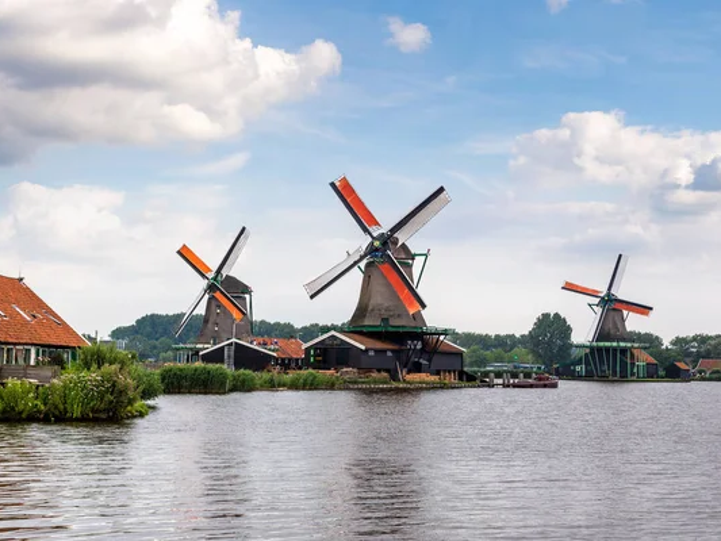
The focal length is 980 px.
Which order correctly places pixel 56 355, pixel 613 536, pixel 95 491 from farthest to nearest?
1. pixel 56 355
2. pixel 95 491
3. pixel 613 536

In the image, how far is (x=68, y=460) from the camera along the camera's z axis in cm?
2630

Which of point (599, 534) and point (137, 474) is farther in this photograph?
point (137, 474)

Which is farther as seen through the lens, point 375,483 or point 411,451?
point 411,451

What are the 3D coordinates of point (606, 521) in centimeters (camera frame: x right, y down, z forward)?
(489, 498, 1948)

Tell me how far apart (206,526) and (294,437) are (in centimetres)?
1840

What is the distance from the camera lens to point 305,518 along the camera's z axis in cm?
1914

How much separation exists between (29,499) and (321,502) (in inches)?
240

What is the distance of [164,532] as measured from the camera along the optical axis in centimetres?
1727

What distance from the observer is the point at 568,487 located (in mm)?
24250

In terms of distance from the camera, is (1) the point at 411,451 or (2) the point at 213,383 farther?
(2) the point at 213,383

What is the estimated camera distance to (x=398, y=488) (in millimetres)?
23528

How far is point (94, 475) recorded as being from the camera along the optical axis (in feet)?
78.4

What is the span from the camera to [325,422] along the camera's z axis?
4411cm

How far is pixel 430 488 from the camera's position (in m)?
23.6

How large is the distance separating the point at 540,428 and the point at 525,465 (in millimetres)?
16008

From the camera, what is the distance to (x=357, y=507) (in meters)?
20.6

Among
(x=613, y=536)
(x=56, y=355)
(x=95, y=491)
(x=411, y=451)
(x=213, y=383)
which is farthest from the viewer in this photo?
(x=213, y=383)

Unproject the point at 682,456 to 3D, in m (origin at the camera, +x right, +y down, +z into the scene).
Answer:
(10.60, 6.12, 32.31)

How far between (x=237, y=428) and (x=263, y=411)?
11.4m

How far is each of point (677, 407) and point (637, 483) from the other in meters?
44.5

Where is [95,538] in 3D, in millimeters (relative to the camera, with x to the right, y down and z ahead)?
(-4490, 4548, 16511)

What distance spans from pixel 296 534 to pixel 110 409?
2465 cm
